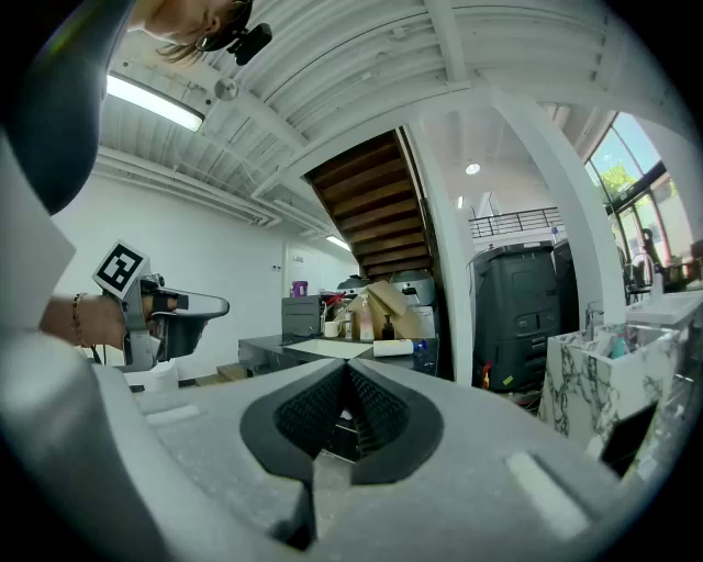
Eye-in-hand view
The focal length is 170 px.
### Which sits further from the lens, point (363, 270) or the bottle seen at (393, 348)?
(A) the bottle seen at (393, 348) (B) point (363, 270)
(B) point (363, 270)

### Which would the camera see as farther away: point (484, 260) or point (247, 229)?
(A) point (484, 260) (B) point (247, 229)
(B) point (247, 229)

### Point (220, 148) or point (203, 206), which one's closer?
(A) point (203, 206) (B) point (220, 148)
(B) point (220, 148)

### Quick one: depth of point (293, 337)?
(A) 3.4 ft (B) 1.6 ft
(A) 3.4 ft

### What's the camera's distance to point (286, 190)?
(A) 7.7 ft (B) 24.4 ft (C) 13.7 ft (D) 4.3 ft
(A) 7.7 ft

